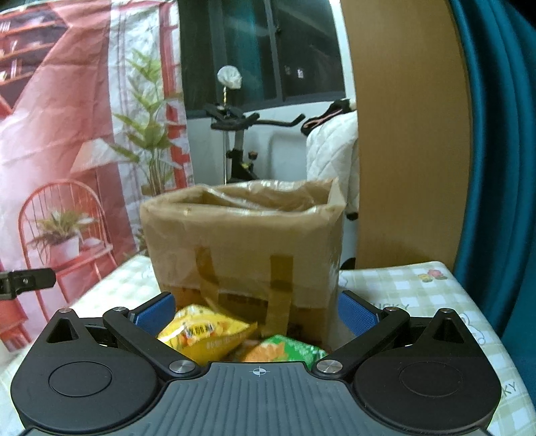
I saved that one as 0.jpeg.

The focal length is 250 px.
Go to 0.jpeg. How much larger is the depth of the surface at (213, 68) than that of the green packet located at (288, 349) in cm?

145.1 centimetres

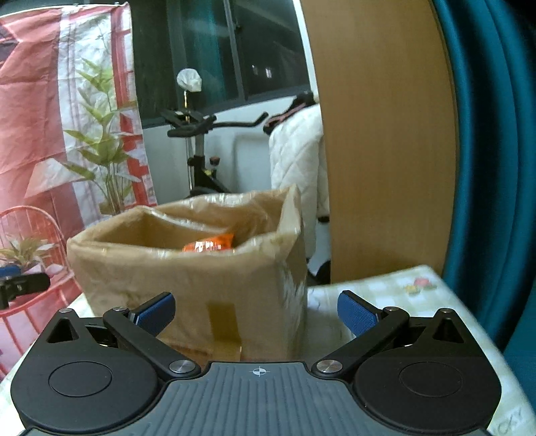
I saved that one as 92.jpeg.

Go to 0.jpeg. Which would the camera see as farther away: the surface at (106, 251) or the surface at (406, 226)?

the surface at (106, 251)

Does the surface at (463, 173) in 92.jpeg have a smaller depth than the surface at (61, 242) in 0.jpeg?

yes

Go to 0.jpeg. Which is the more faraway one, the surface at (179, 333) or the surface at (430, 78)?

the surface at (430, 78)

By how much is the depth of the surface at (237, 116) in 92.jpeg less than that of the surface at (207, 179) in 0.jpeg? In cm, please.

37.5 centimetres

